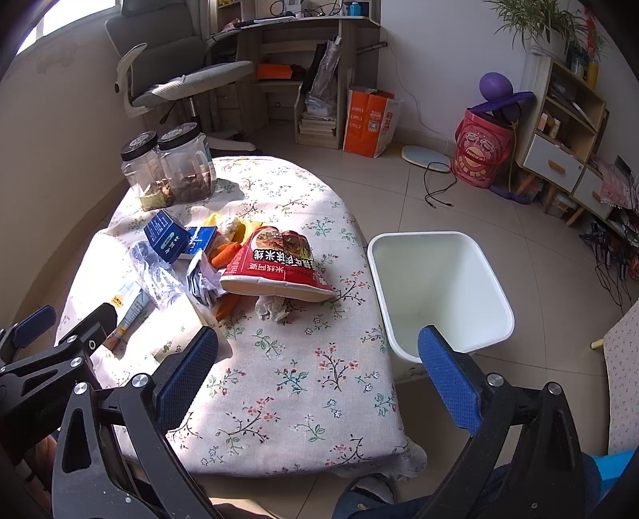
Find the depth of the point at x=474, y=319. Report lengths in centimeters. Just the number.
39.7
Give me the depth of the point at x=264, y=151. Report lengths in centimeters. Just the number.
119.6
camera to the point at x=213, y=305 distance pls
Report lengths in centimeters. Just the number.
30.7
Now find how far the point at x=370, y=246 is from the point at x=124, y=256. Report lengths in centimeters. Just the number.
48.0
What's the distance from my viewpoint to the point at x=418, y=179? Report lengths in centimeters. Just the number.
101.7
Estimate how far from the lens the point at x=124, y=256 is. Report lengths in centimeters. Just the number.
38.7
